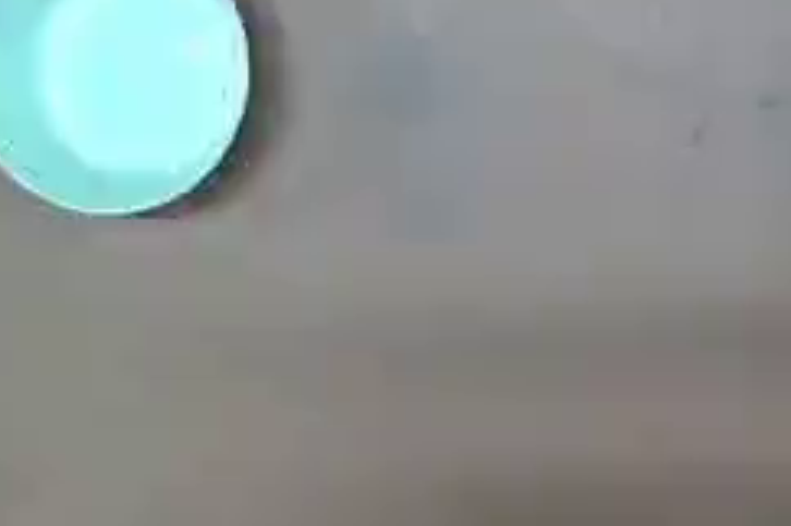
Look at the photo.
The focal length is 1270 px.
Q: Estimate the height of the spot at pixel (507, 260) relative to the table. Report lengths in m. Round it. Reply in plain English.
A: Its height is 0.00 m.
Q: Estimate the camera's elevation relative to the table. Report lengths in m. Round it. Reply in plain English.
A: The camera is at 0.55 m.
